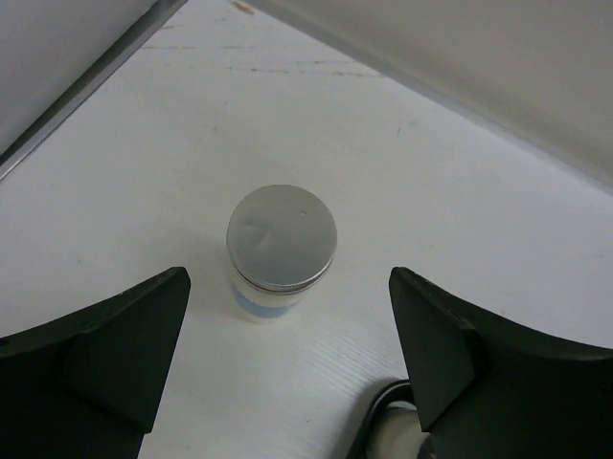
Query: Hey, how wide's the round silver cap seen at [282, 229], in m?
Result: I'd say 0.055 meters.
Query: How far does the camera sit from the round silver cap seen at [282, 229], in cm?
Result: 19.4 centimeters from the camera.
